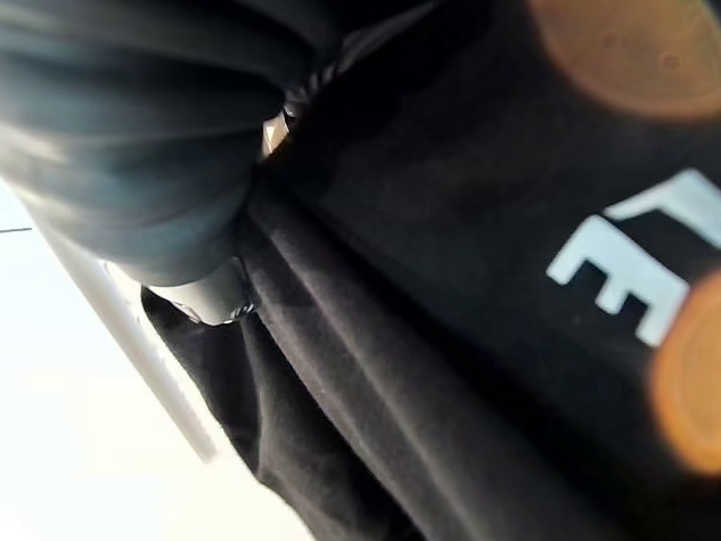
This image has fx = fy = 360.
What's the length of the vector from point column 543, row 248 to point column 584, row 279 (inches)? 0.4 inches
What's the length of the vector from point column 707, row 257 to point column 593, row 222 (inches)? 0.8 inches
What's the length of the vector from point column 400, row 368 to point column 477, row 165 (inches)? 2.0 inches
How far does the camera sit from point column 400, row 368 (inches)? 2.8 inches
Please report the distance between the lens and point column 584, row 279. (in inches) 3.0 inches
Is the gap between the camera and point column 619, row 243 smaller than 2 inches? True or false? false
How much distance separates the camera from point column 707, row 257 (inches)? 2.9 inches
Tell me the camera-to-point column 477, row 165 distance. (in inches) 3.4 inches
